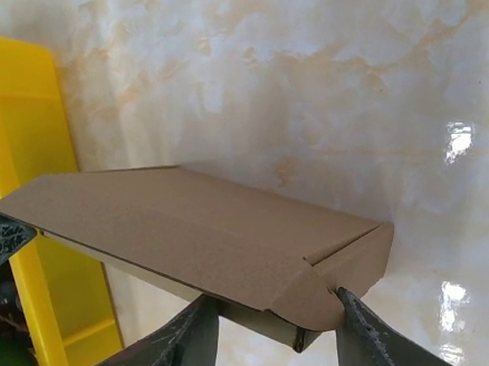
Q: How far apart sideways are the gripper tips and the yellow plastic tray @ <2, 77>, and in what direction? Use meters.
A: It comes to 0.157 m to the left.
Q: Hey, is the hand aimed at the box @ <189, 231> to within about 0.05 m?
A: yes
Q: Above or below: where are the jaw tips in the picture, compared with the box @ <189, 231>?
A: The jaw tips appear below the box @ <189, 231> in the picture.
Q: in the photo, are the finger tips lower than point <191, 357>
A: No.
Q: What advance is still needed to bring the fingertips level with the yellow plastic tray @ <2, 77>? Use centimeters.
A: About 14.7 cm along the axis.
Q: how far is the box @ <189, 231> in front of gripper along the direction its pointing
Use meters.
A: Close to 0.012 m.
